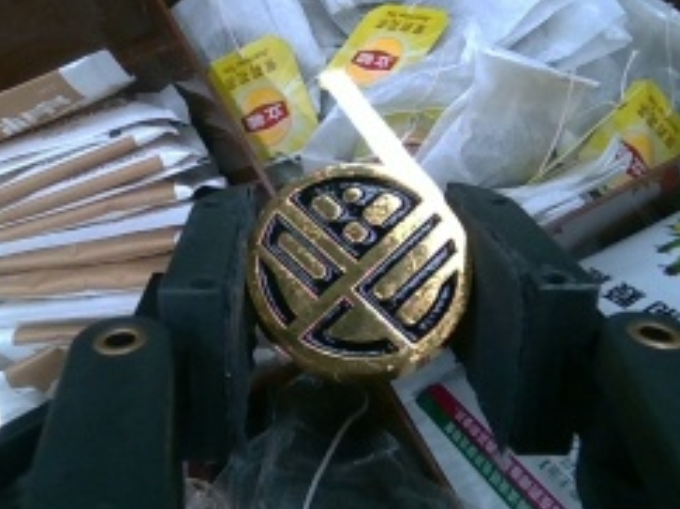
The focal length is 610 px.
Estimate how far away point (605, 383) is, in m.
0.07
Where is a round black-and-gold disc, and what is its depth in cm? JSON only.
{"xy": [358, 279], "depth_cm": 8.6}
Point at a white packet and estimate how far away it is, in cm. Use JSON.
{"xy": [88, 80], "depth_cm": 15.7}
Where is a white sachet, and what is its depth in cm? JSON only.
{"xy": [493, 136], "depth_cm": 14.4}
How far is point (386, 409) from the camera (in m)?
0.11
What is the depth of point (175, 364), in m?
0.07
